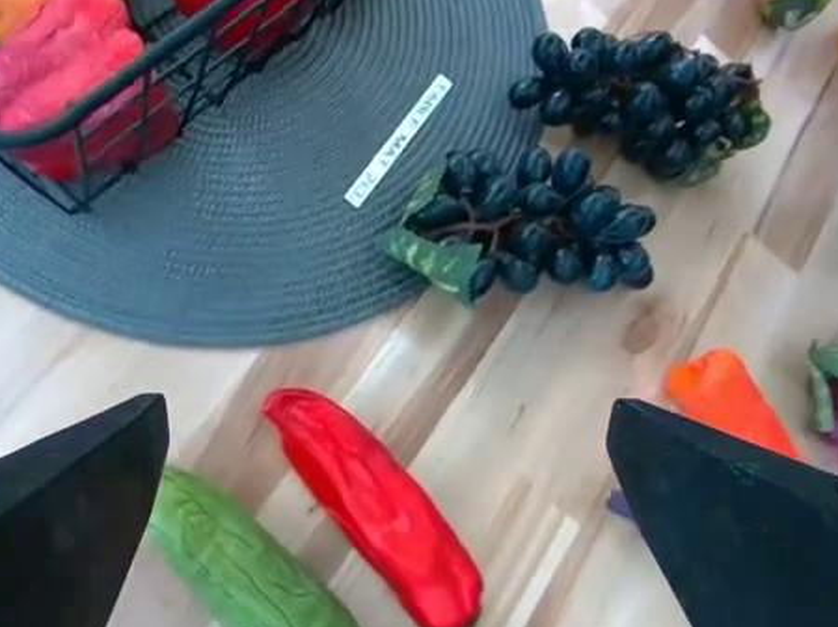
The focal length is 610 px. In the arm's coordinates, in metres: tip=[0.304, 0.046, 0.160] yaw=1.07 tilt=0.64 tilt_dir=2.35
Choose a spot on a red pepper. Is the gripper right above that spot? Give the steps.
Red pepper: at (371, 503)
Spot straight below the gripper: (296, 459)
Gap right in the picture ≈ 0.031 m
Gap up in the picture ≈ -0.019 m
Picture right, in the arm's axes = (cos(yaw), sin(yaw)) = (cos(1.07), sin(1.07)) = (0.480, 0.877)
Picture up, in the arm's axes = (-sin(yaw), cos(yaw)) = (-0.877, 0.480)
Move = gap right × picture right + gap up × picture up = 0.031 × (0.480, 0.877) + (-0.019) × (-0.877, 0.480) = (0.032, 0.018) m
New position = tip + move = (0.304, 0.046) + (0.032, 0.018) = (0.336, 0.064) m
Length of the move = √(0.032² + 0.018²) = 0.037 m
Lined up (within 0.02 m)? 0.037 ≥ 0.02, so no
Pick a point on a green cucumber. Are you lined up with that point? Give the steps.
Green cucumber: at (250, 568)
Spot straight below the gripper: (296, 459)
Gap right in the picture ≈ -0.018 m
Gap up in the picture ≈ -0.042 m
Picture right, in the arm's axes = (cos(yaw), sin(yaw)) = (cos(1.07), sin(1.07)) = (0.480, 0.877)
Picture up, in the arm's axes = (-sin(yaw), cos(yaw)) = (-0.877, 0.480)
Move = gap right × picture right + gap up × picture up = -0.018 × (0.480, 0.877) + (-0.042) × (-0.877, 0.480) = (0.028, -0.036) m
New position = tip + move = (0.304, 0.046) + (0.028, -0.036) = (0.332, 0.010) m
Length of the move = √(0.028² + (-0.036)²) = 0.046 m
Lined up (within 0.02 m)? 0.046 ≥ 0.02, so no
